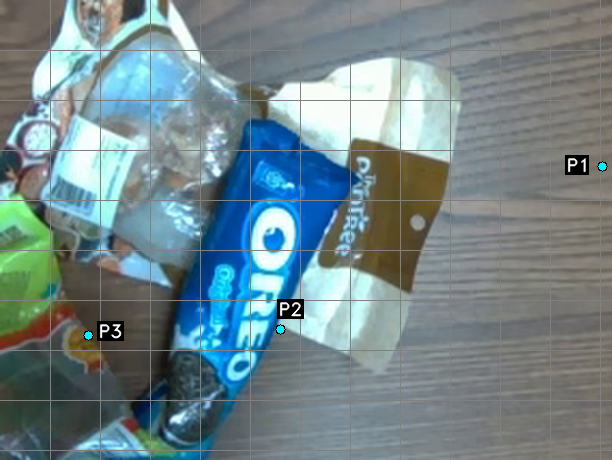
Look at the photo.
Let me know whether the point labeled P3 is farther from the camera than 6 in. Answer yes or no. yes
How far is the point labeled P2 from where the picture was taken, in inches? It's 15.2 in away.
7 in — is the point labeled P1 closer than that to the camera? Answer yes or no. no
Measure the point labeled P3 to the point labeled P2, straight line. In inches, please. Best guess: 3.9 in.
